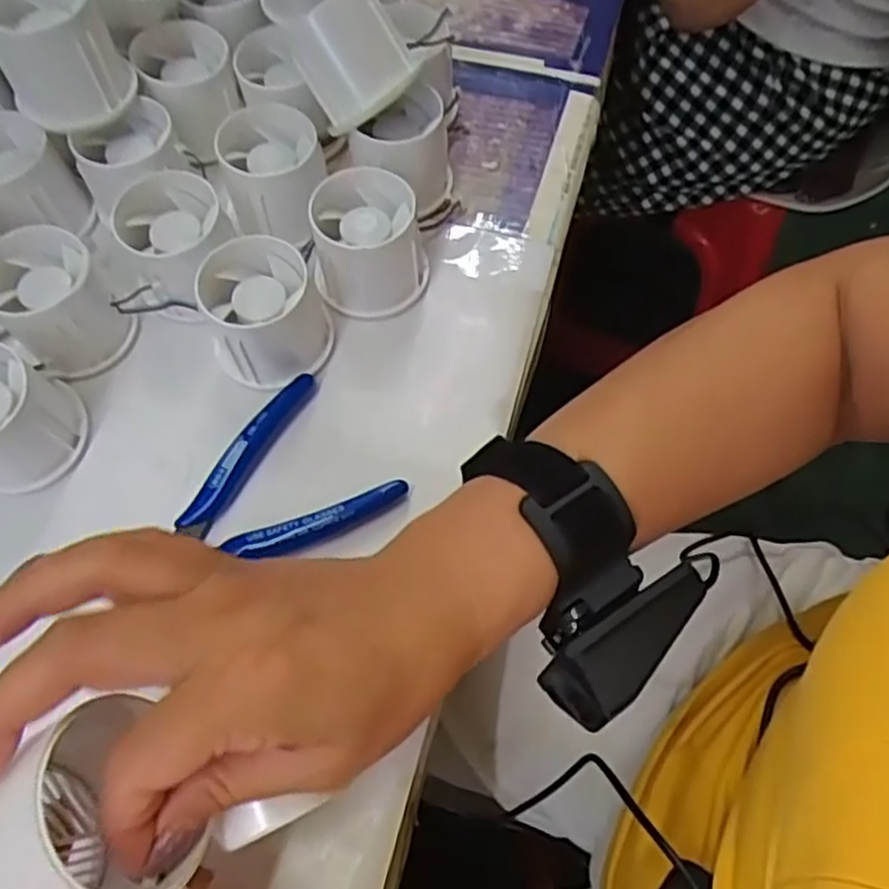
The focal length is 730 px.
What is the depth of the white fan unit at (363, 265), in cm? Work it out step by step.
Edge pixels: (367, 166), (367, 318)
True span ≈ 7.6 cm
Apparent span = 318 − 166 = 152 px
Depth = focal length × true span ÷ apparent span = 730 × 7.6 ÷ 152 = 36.5 cm
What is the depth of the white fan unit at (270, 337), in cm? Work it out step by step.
Edge pixels: (228, 241), (293, 380)
True span ≈ 7.3 cm
Apparent span = √((293 − 228)² + (380 − 241)²) = 153 px
Depth = focal length × true span ÷ apparent span = 730 × 7.3 ÷ 153 = 34.8 cm
